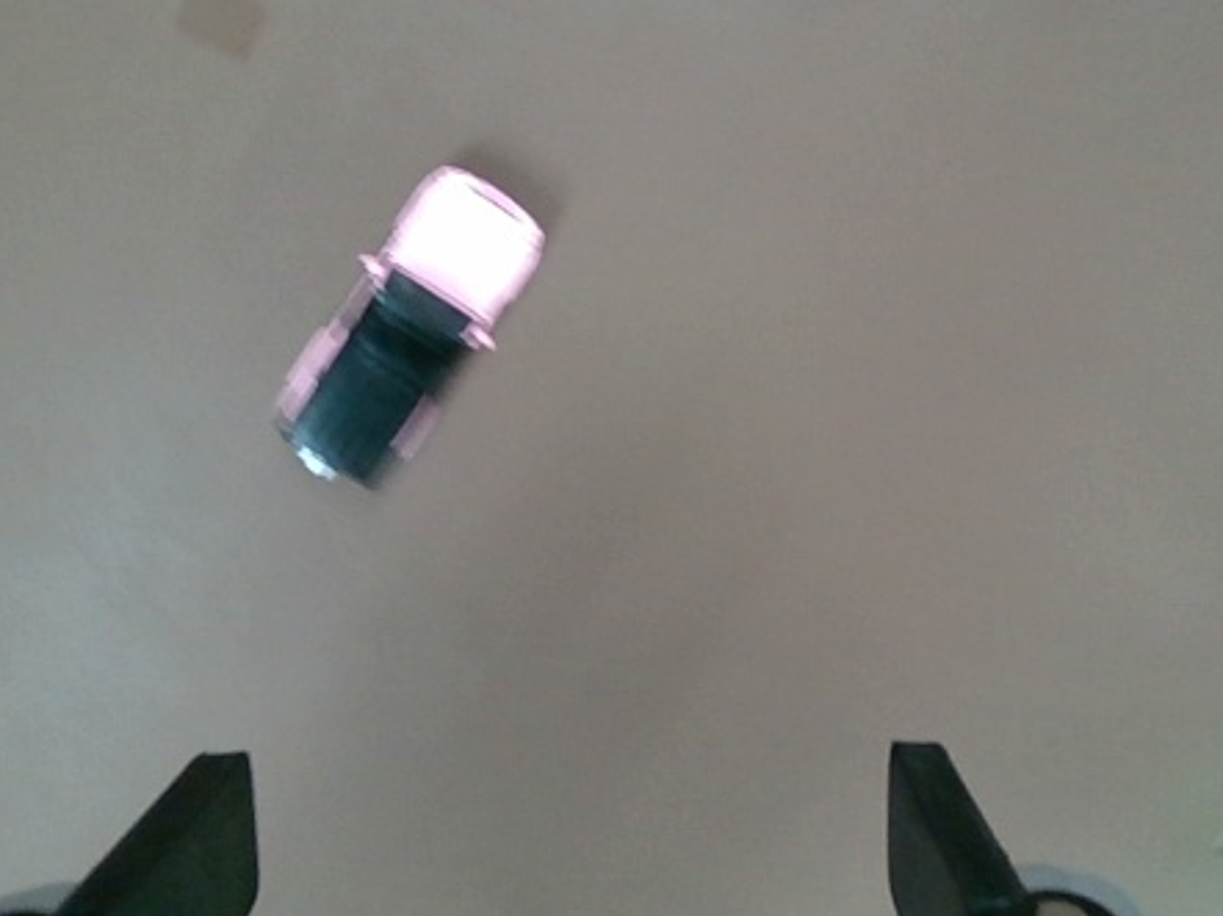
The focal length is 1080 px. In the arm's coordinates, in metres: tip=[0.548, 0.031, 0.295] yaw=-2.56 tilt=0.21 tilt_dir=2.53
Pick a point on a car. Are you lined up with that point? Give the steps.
Car: pixel (355, 408)
Where the gripper would land: (563, 311)
Gap right in the picture ≈ -0.082 m
Gap up in the picture ≈ -0.027 m
Picture right, in the arm's axes = (cos(yaw), sin(yaw)) = (cos(-2.56), sin(-2.56)) = (-0.836, -0.549)
Picture up, in the arm's axes = (-sin(yaw), cos(yaw)) = (0.549, -0.836)
Move = gap right × picture right + gap up × picture up = -0.082 × (-0.836, -0.549) + (-0.027) × (0.549, -0.836) = (0.054, 0.068) m
New position = tip + move = (0.548, 0.031) + (0.054, 0.068) = (0.602, 0.099) m
Length of the move = √(0.054² + 0.068²) = 0.087 m
Lined up (within 0.02 m)? 0.087 ≥ 0.02, so no
